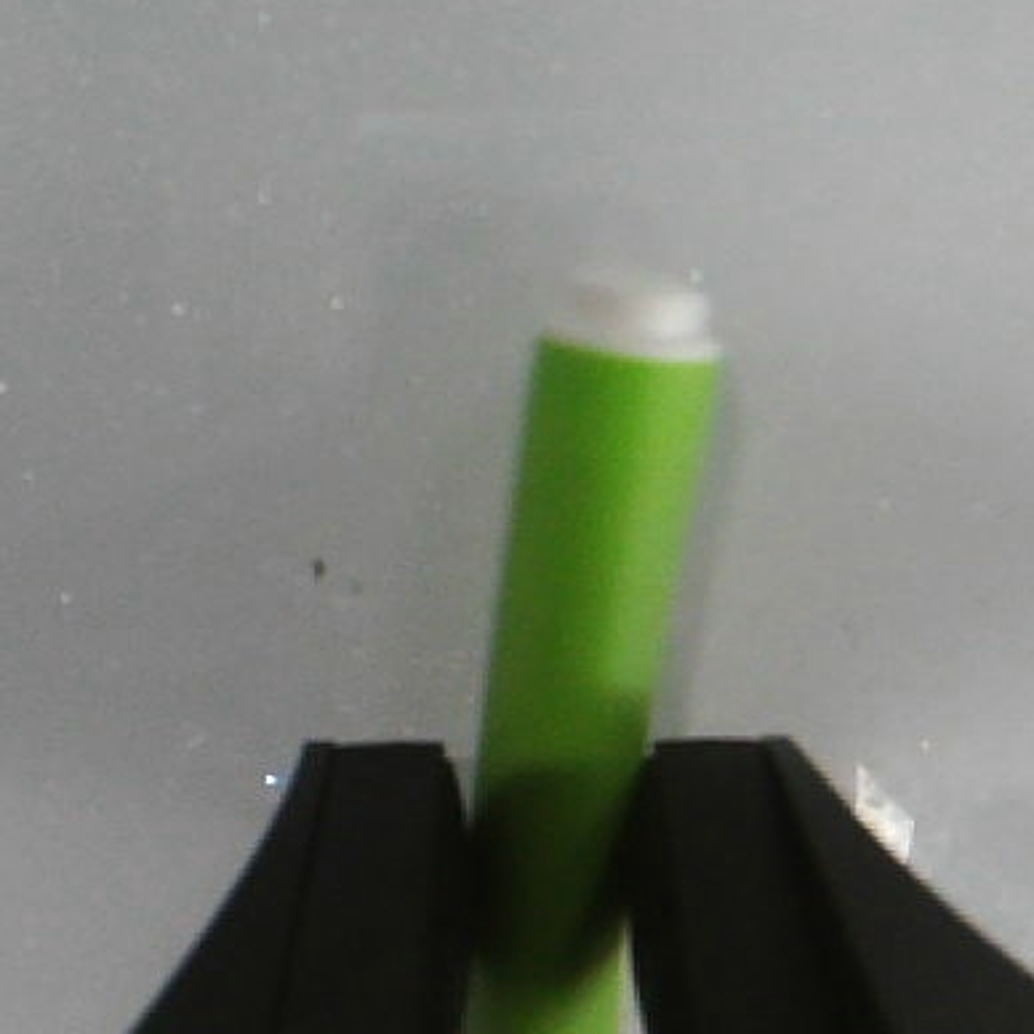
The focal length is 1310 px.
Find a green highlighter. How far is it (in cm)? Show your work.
Pixel: (587, 654)
Endpoints: (483, 710), (652, 734)
Span in pixels = sqrt((652 - 483)^2 + (734 - 710)^2) = 171 px
True span: about 1.4 cm
Distance = focal length * true span / span in pixels = 1310 * 1.4 / 171 = 10.7 cm
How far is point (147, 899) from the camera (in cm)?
13.1
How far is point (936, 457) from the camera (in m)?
0.12
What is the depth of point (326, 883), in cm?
9.0
